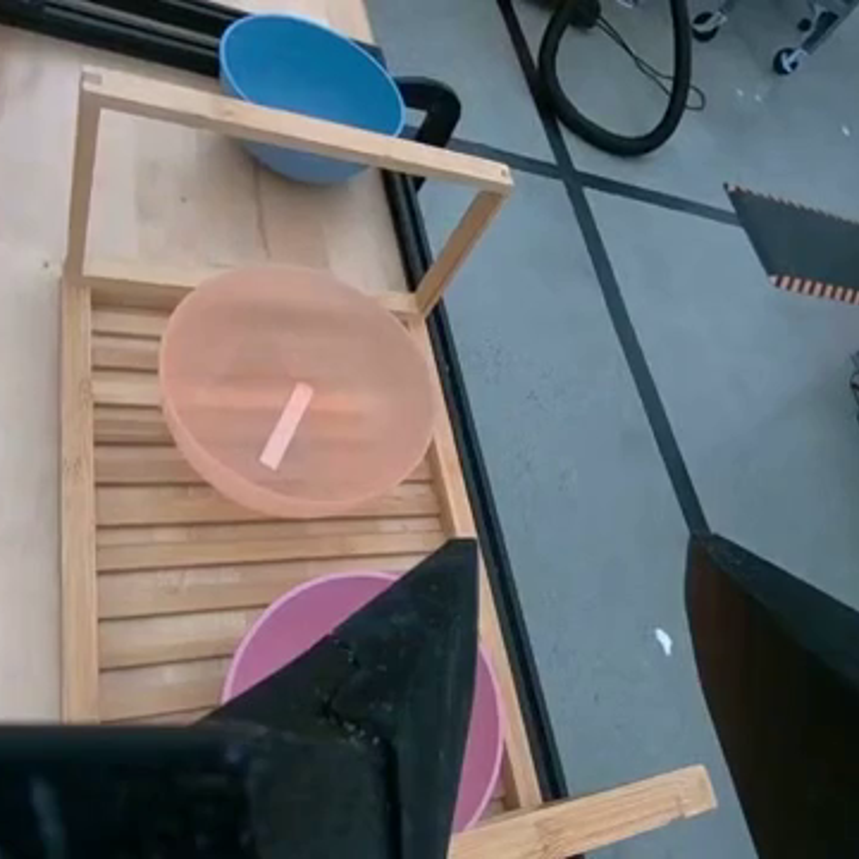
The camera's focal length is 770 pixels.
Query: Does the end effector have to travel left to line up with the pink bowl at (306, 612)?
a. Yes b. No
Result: a
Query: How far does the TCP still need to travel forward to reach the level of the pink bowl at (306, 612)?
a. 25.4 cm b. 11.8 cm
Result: a
